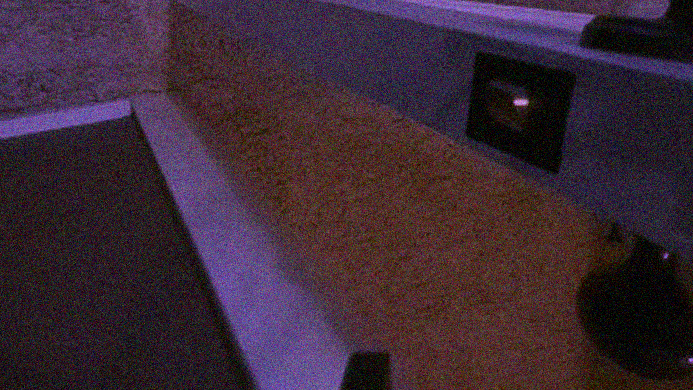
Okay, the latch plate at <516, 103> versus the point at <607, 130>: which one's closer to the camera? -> The point at <607, 130>.
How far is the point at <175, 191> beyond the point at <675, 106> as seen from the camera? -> 51.8 centimetres.
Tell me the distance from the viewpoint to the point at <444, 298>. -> 131.4 centimetres.
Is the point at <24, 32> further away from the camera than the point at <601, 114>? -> Yes.
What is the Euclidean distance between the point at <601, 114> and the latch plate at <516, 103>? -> 4.2 centimetres.
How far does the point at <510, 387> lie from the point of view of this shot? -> 139.8 centimetres.
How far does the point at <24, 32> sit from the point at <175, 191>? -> 45.9 centimetres.
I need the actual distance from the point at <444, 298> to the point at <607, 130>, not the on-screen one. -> 113.3 centimetres.
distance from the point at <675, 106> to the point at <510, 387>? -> 128.6 centimetres.
